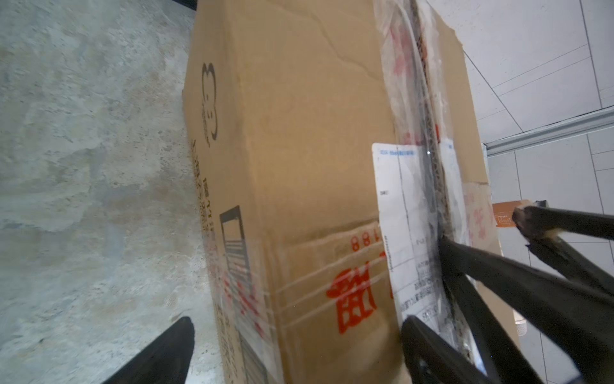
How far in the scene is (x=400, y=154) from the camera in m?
0.10

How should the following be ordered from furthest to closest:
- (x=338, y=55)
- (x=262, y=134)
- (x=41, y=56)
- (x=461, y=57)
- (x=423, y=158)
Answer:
(x=461, y=57) → (x=41, y=56) → (x=423, y=158) → (x=338, y=55) → (x=262, y=134)

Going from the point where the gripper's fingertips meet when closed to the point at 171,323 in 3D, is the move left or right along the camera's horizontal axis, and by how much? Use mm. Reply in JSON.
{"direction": "left", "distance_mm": 87}

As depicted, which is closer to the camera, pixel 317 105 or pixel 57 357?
pixel 317 105

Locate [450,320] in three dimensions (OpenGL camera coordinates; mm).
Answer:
(79, -55, -110)

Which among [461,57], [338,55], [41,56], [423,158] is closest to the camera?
[338,55]

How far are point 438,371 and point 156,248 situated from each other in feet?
0.55

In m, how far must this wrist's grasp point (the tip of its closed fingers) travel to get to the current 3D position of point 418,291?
0.06

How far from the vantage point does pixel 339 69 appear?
8.5 centimetres

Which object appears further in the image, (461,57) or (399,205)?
(461,57)

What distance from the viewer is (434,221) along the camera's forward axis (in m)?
0.11

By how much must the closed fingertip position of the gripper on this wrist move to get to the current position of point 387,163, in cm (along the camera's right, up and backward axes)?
(4.1, 6.8, 0.0)

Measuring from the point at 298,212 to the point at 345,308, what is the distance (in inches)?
1.39

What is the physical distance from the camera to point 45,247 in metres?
0.12

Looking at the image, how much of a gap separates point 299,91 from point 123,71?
0.521ft

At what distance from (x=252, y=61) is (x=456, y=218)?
0.12m

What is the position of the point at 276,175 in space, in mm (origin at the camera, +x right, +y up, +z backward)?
(-6, 8, -66)

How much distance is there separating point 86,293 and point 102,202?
0.174 ft

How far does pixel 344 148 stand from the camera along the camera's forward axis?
81 mm

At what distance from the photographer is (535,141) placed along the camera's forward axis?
569mm

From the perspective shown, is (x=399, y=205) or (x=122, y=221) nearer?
(x=399, y=205)

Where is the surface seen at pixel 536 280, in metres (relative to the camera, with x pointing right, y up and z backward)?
(0.084, -0.025, -0.075)

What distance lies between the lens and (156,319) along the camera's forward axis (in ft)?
0.48

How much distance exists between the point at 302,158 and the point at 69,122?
0.16 metres

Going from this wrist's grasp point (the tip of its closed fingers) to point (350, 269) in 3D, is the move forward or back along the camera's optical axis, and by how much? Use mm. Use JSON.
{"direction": "back", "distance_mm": 18}

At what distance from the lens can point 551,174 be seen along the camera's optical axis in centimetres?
54.7

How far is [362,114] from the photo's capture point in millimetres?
89
